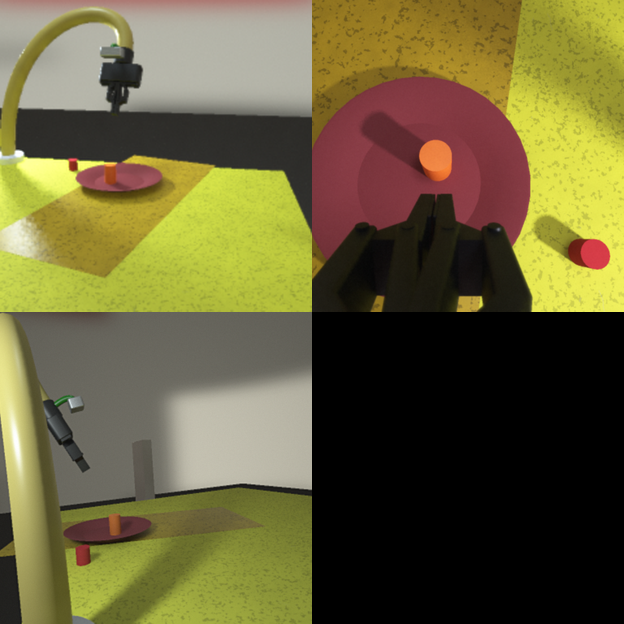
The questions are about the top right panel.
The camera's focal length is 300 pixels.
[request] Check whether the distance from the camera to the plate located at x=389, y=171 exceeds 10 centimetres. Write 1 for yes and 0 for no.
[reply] 1
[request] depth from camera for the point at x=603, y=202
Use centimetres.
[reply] 31.7
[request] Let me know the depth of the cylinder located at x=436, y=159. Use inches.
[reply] 10.4
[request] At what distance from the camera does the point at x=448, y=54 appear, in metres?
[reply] 0.352
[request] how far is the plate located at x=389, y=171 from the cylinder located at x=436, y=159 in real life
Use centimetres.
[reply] 7.0
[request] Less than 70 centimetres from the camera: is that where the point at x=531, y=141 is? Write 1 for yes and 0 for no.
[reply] 1
